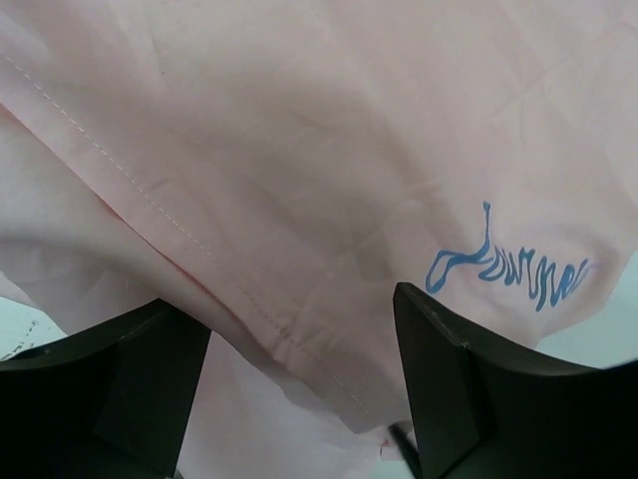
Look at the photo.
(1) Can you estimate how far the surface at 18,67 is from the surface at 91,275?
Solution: 6.1 centimeters.
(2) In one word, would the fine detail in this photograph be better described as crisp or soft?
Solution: Soft
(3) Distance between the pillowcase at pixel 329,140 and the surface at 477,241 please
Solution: 8.4 centimeters.
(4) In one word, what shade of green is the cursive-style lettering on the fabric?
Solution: Blue
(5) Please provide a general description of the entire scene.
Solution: A large piece of pale pink fabric with a stitched hem lies across a light surface, filling most of the view. Stylised blue lettering appears on the fabric towards the right. Two black gripper fingers extend into the view from the lower left and lower right.
